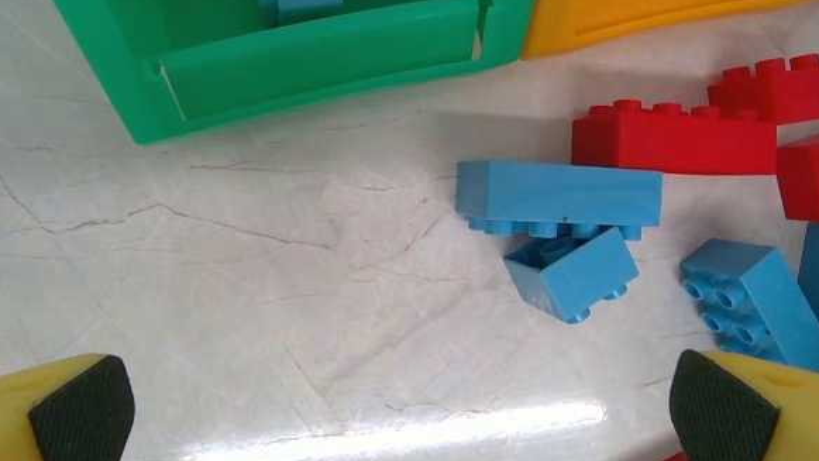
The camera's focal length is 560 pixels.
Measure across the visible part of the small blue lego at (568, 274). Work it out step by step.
Physical size ≈ 4.1 cm
Endpoints: (522, 298), (625, 246)
Apparent size = √((625 - 522)² + (298 - 246)²) = 115 px
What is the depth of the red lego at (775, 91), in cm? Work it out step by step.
Physical size ≈ 2.4 cm
Endpoints: (772, 60), (780, 123)
Apparent size = √((780 - 772)² + (123 - 60)²) = 64 px
Depth = focal length · physical size / apparent size = 560 · 2.4 / 64 = 21.0 cm
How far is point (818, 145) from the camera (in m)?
0.217
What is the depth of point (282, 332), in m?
0.193
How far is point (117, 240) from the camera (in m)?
0.182
